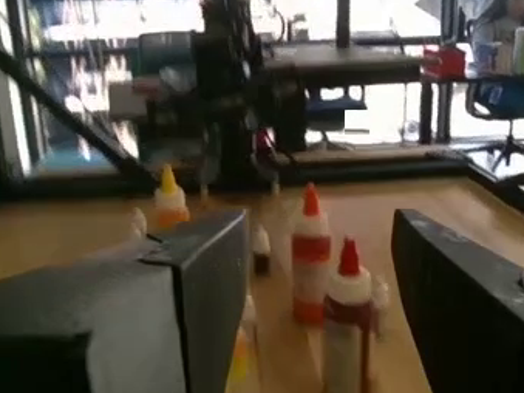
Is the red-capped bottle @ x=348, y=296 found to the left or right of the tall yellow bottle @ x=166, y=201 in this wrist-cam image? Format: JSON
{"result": "right"}

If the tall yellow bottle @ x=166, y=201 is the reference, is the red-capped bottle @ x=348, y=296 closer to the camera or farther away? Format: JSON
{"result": "closer"}

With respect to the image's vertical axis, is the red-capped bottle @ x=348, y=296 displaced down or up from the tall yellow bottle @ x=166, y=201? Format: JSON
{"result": "down"}

